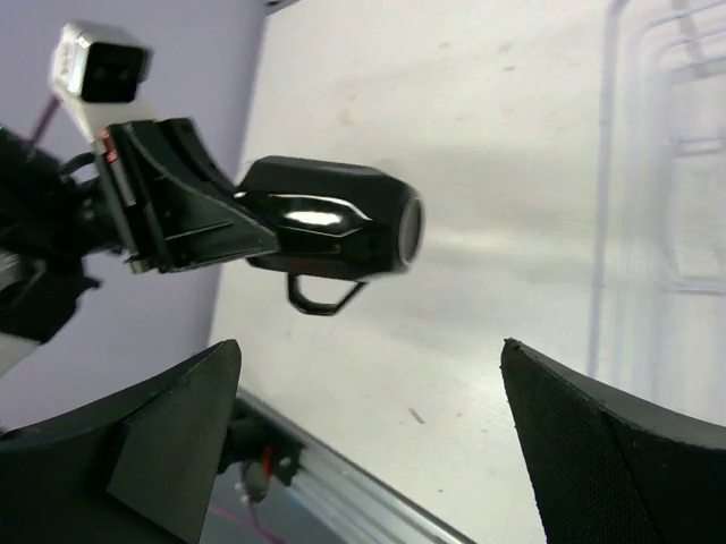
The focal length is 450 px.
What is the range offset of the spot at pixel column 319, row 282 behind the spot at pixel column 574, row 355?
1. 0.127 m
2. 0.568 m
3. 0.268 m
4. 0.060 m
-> 3.
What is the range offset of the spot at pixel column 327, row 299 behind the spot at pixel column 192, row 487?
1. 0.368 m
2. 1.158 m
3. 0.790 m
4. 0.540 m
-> 4.
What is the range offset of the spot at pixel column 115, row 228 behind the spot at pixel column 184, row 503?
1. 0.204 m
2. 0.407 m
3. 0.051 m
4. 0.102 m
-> 1.
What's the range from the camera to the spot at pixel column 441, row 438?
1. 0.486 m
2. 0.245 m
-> 1.
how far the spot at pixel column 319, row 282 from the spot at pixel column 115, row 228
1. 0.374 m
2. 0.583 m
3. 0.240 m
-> 1.
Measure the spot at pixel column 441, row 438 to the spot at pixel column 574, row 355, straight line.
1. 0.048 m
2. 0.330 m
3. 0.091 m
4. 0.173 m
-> 4.
